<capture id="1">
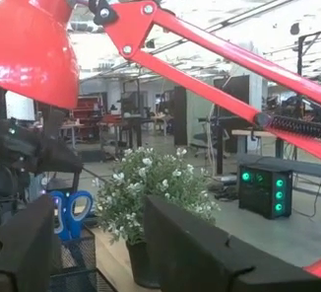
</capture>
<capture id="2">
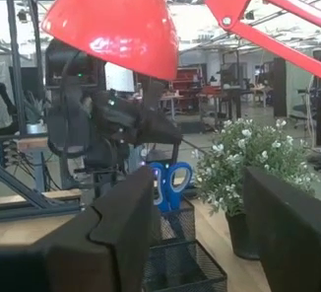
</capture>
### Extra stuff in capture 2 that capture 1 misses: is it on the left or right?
left

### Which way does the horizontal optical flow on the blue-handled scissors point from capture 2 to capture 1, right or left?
left

